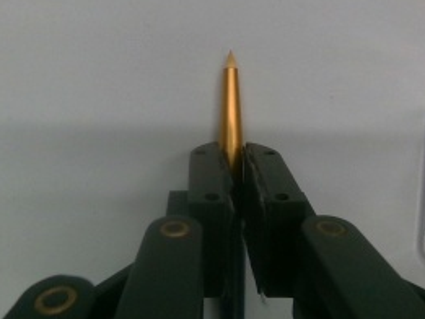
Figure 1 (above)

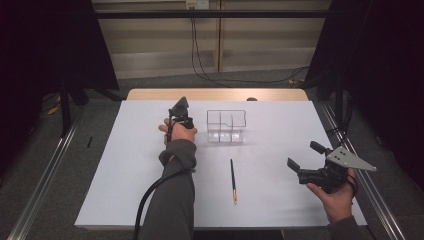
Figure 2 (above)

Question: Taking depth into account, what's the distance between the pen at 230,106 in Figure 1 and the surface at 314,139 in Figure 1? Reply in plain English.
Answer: They're about 3.0 centimetres apart.

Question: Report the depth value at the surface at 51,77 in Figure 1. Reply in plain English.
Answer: The camera is 10.1 centimetres from the surface at 51,77 in Figure 1.

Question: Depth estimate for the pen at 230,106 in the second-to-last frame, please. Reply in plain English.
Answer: It's roughly 10.8 centimetres from the lens.

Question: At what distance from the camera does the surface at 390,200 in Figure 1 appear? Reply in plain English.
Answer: That's 12.0 centimetres.

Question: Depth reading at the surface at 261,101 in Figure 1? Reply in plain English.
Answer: 11.2 centimetres from the camera.

